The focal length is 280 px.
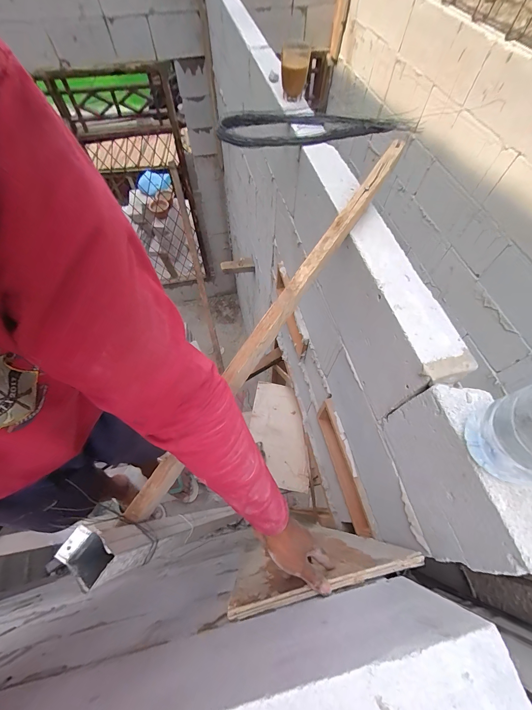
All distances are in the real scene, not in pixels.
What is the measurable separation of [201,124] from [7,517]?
2.715 m

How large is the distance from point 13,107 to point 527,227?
1.478m

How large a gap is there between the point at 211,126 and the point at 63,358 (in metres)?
2.713

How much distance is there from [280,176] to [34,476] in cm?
91.8

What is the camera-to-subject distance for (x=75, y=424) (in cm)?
30.4

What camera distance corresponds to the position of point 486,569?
1.110ft

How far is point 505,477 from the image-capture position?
0.304 metres

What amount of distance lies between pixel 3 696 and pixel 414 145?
213.9 centimetres

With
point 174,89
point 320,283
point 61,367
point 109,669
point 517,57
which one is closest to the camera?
point 61,367

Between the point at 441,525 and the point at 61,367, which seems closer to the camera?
the point at 61,367

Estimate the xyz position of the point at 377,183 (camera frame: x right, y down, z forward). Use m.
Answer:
(0.194, -0.296, 0.491)

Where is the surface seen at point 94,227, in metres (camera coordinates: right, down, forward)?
(-0.098, -0.073, 0.162)

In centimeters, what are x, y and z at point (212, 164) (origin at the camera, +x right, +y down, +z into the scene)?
(-45.6, -163.0, 242.3)

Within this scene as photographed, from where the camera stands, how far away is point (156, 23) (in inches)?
64.64

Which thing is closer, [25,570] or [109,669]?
[109,669]

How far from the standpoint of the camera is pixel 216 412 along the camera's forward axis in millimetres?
304

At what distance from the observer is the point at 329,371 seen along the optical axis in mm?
774

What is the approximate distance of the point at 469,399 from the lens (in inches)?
14.25

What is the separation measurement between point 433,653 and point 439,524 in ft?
0.662

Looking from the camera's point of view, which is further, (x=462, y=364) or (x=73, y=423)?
(x=462, y=364)

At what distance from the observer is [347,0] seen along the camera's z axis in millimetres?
1560

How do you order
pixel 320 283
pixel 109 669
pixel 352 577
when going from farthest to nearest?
pixel 320 283 → pixel 352 577 → pixel 109 669

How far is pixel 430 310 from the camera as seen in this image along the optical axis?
42.2 cm
